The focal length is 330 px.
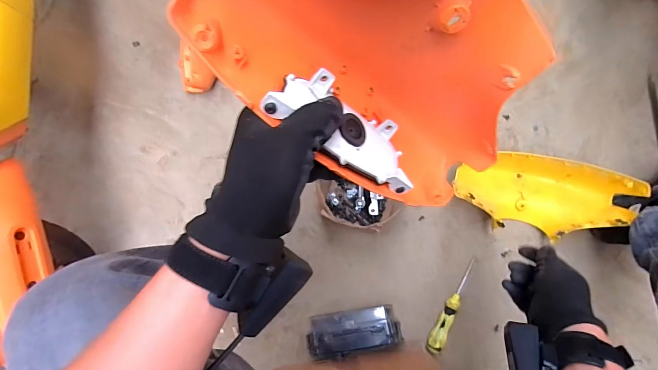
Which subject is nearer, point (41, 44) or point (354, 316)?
point (354, 316)

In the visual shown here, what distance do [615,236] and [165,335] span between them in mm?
763

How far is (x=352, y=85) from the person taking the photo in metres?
0.317

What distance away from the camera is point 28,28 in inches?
23.31

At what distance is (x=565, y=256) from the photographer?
699 mm

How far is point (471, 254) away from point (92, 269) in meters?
0.648

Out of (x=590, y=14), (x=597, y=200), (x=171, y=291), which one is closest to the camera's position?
(x=171, y=291)

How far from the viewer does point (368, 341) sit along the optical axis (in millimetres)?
646

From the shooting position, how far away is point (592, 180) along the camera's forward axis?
624 mm

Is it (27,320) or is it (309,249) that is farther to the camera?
(309,249)

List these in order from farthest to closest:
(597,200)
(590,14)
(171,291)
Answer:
1. (590,14)
2. (597,200)
3. (171,291)

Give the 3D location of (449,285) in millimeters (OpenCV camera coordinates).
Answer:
(251, 208, 694)

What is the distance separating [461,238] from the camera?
0.699 metres

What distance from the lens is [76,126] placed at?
0.801m

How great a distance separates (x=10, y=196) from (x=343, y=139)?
559mm

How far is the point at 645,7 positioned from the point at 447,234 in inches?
25.29

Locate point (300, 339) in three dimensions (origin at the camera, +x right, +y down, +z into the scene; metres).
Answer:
(-0.061, 0.329, 0.716)

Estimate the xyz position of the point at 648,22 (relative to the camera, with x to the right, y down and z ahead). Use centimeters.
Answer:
(68.5, -34.8, 71.8)

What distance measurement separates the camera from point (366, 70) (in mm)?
309

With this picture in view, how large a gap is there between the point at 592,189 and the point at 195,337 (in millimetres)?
720

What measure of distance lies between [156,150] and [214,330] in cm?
65.2

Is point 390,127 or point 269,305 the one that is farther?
point 390,127

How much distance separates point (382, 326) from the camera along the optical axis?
0.653 metres
